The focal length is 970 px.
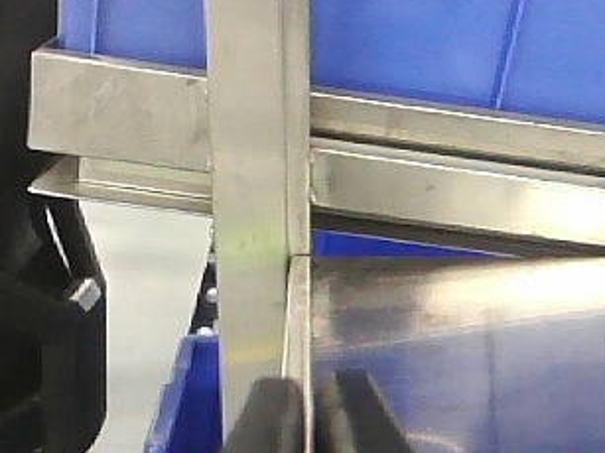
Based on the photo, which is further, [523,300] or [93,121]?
[93,121]

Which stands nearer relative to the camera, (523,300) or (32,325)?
(523,300)

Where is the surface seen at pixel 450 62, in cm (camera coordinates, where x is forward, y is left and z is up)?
(68.6, -10.5, 11.7)

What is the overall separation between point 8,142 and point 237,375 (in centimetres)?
39.6

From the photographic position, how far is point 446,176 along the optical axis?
67.6 cm

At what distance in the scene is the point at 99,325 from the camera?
3.976ft

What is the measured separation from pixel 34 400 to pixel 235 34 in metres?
0.714

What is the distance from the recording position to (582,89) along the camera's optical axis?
696 mm

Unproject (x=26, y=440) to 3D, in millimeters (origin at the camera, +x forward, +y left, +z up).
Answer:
(1193, 335, -259)

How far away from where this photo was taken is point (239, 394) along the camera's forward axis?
73.3 centimetres

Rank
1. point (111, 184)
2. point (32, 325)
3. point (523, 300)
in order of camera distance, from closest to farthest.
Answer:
point (523, 300), point (111, 184), point (32, 325)

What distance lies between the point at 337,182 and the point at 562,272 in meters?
0.166

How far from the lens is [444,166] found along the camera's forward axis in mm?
676

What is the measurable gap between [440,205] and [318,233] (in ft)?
0.327

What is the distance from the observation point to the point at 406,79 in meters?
0.695

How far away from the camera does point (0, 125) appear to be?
96.9 centimetres

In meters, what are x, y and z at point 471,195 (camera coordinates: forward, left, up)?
(0.683, -0.119, 0.021)

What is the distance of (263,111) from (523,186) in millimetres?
188

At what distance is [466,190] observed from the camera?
2.234 feet

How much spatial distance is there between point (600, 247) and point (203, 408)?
546 millimetres

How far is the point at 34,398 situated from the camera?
1.210 meters

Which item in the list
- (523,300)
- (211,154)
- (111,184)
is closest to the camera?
(523,300)
